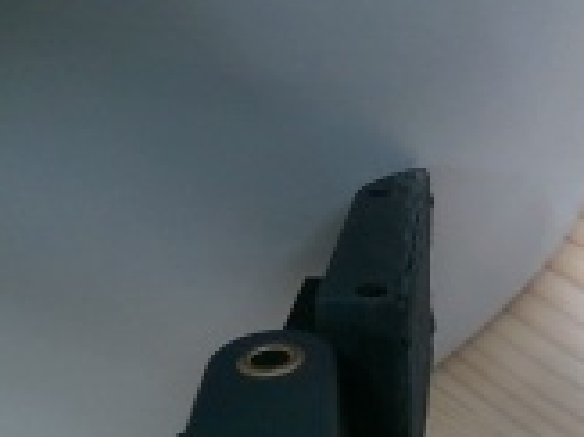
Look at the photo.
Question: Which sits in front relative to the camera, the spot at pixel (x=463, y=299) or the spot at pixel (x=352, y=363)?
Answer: spot at pixel (x=352, y=363)

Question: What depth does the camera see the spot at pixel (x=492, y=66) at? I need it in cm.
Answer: 10.5

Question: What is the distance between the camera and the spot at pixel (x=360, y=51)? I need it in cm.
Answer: 9.2

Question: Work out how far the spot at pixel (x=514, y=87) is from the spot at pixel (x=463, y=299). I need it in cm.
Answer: 5.5

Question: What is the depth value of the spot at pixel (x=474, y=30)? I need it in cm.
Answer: 11.2

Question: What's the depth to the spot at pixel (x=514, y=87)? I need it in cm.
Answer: 10.8

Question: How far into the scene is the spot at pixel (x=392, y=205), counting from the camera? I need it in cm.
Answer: 9.2

